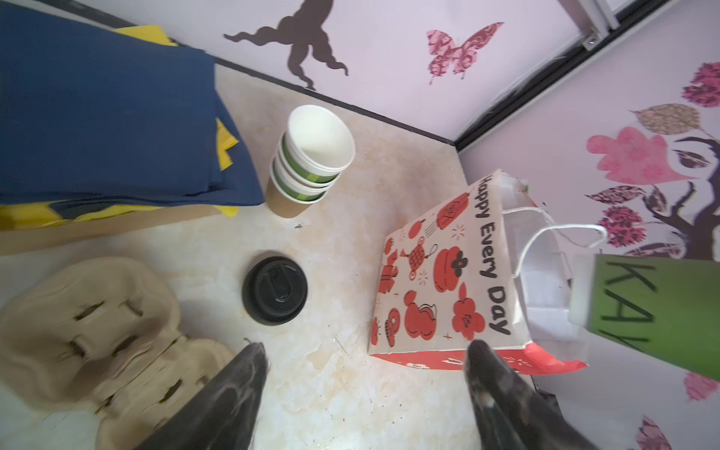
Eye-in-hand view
What move, in inches along the camera axes (x right, y down, z forward), would bring the gripper's fingertips exactly to the green lidded cup? (8.2, 0.6, 3.4)
Report the 3D vector pointing from the gripper's fingertips to the loose black lid. Axes: x right, y down, z forward. Units: inches. (-4.8, 1.9, 9.9)
Write the position of the moulded pulp cup carrier relative to the camera as x, y, z, in inches, using the axes x right, y down, z forward. (-10.4, 4.2, 9.6)
